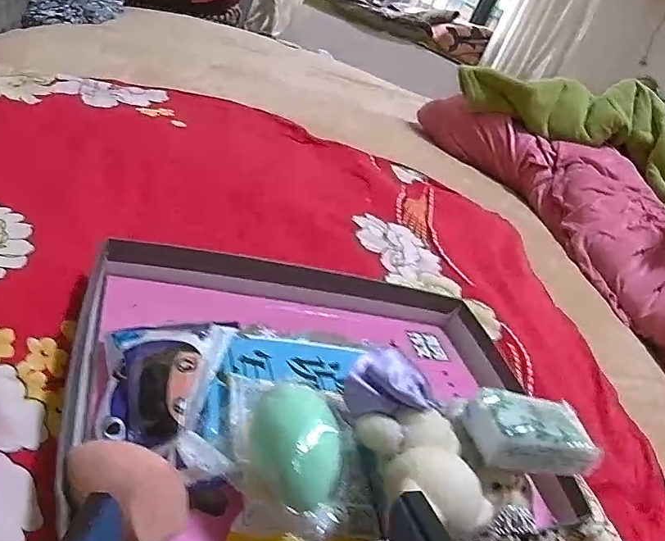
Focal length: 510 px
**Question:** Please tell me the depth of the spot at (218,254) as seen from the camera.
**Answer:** roughly 35 centimeters

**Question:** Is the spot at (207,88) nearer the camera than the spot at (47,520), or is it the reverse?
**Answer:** the spot at (47,520)

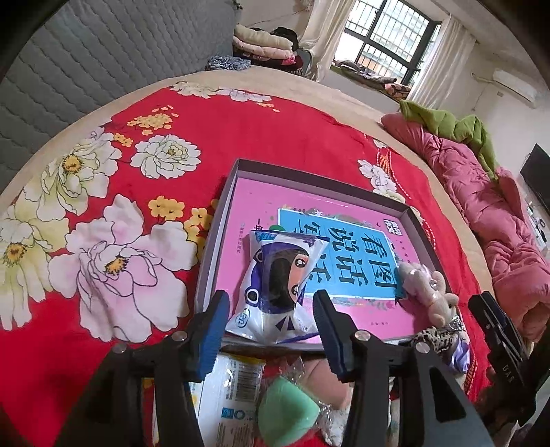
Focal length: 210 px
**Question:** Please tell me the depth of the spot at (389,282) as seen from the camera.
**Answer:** roughly 23 centimeters

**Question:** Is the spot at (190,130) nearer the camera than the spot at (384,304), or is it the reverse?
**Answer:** the spot at (384,304)

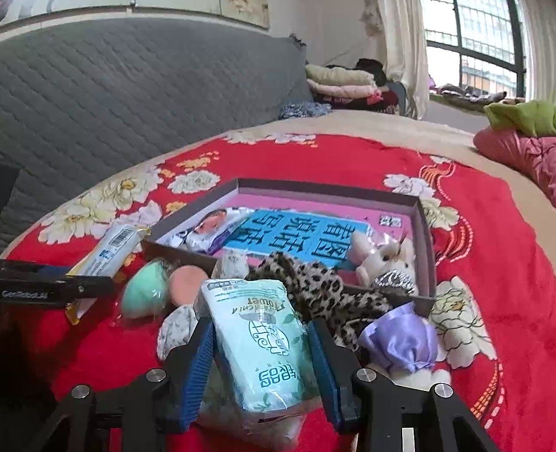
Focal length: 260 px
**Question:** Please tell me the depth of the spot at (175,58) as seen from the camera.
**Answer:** roughly 79 centimeters

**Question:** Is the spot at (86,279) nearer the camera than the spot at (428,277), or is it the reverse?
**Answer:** the spot at (86,279)

